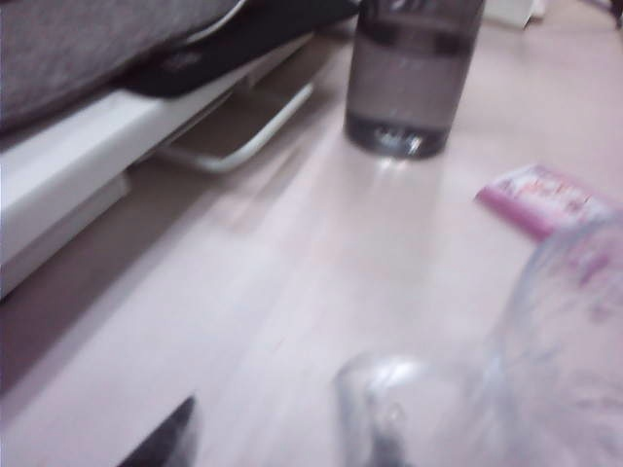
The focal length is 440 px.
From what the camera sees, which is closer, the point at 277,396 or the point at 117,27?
the point at 277,396

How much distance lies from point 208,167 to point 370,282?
0.101 meters

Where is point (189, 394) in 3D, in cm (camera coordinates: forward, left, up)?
(16.1, 4.7, -5.8)

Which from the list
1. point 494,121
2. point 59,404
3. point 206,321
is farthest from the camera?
point 494,121

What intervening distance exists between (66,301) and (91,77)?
0.094m

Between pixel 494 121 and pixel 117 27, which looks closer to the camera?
pixel 117 27

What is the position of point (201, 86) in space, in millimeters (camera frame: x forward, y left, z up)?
(207, 55, 70)

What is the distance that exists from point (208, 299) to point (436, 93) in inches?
6.80

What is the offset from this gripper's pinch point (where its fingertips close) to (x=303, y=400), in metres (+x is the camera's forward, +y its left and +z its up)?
(0.068, -0.003, -0.023)

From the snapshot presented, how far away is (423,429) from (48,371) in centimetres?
13.9

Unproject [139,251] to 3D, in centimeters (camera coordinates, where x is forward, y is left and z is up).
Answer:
(20.9, 8.5, -0.8)

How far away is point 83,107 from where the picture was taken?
0.602 ft

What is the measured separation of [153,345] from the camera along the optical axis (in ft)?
0.572

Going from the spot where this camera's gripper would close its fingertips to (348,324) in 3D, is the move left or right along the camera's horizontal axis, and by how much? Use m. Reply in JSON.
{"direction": "right", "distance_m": 0.022}

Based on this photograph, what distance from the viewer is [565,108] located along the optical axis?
0.353 meters

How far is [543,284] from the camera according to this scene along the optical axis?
209 mm

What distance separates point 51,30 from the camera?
0.203 m

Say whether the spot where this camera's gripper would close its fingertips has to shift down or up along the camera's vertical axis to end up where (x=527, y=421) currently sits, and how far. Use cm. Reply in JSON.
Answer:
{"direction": "down", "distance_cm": 3.0}

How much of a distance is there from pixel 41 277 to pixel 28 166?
0.202 feet

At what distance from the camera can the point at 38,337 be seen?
6.83 inches

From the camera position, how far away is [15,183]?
147 mm

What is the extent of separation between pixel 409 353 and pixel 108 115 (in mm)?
157

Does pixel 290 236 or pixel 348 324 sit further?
pixel 290 236

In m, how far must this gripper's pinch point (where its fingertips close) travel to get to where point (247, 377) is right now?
0.077

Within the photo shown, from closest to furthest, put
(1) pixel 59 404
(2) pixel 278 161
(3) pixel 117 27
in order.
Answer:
(1) pixel 59 404, (3) pixel 117 27, (2) pixel 278 161

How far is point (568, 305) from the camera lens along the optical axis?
0.200 m

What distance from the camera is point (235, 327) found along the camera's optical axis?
0.600 feet
